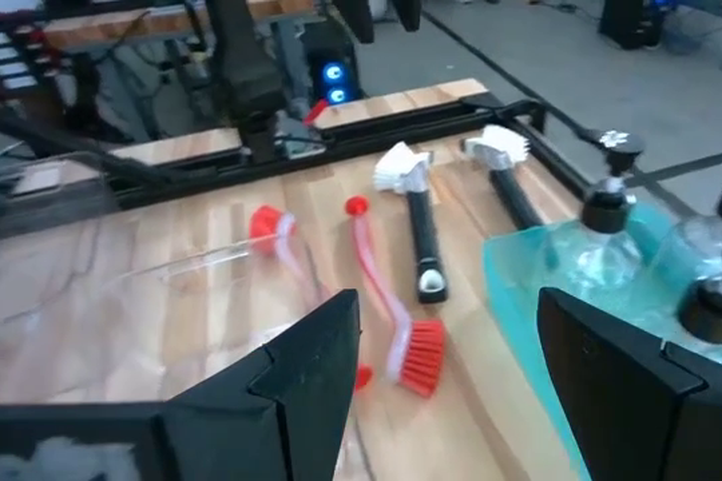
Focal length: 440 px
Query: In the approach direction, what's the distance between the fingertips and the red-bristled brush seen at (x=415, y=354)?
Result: 0.212 m
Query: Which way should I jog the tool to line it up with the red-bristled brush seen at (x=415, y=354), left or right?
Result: left
